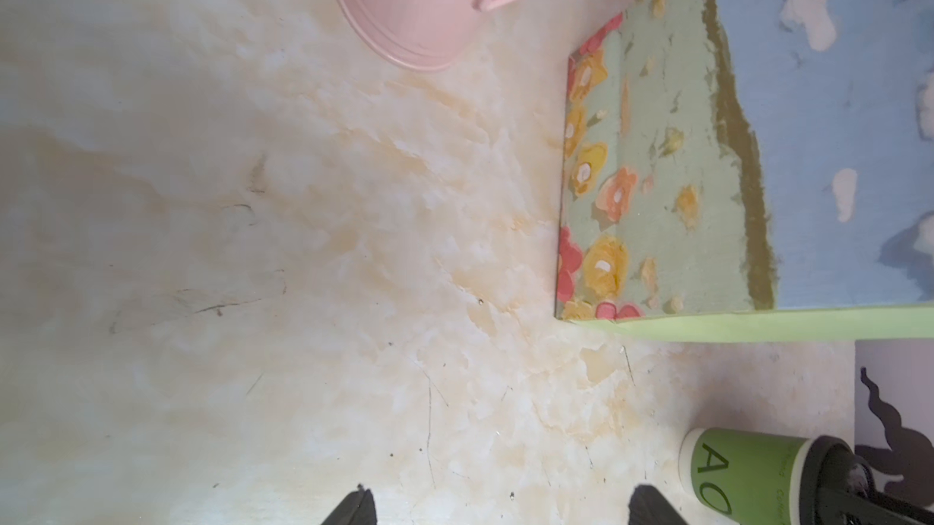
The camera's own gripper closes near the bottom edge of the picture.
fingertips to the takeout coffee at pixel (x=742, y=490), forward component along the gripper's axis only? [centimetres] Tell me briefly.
15.2cm from the fingertips.

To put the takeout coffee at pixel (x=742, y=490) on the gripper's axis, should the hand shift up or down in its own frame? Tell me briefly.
The gripper should go down.

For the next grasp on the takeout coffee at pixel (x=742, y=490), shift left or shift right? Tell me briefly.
Pretty sure it's right.

